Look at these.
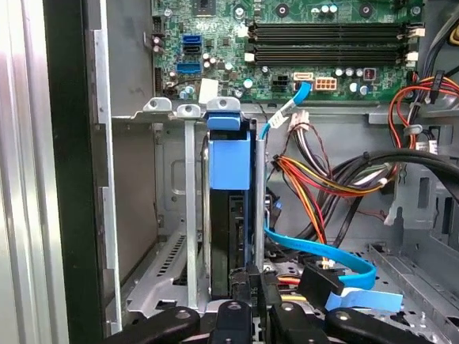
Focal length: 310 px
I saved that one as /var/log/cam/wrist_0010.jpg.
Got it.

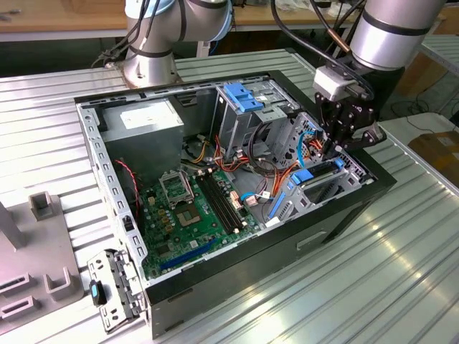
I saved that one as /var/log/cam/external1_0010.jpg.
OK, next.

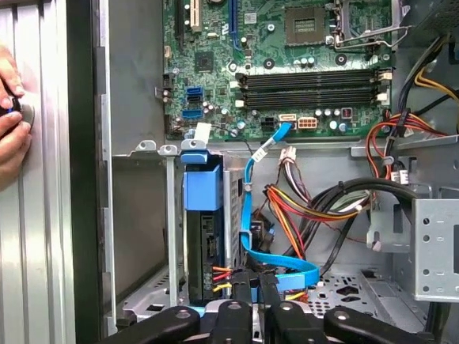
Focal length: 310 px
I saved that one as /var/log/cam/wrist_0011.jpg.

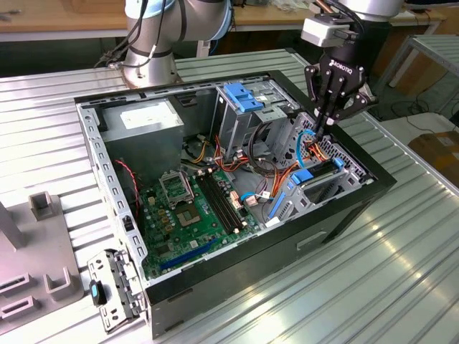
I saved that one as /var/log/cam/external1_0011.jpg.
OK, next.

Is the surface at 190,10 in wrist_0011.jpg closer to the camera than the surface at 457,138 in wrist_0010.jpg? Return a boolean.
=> false
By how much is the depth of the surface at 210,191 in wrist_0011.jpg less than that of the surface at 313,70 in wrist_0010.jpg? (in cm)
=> 7.9 cm
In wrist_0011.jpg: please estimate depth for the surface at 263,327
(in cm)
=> 12.4 cm
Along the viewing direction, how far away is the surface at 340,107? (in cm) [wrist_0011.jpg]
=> 32.5 cm
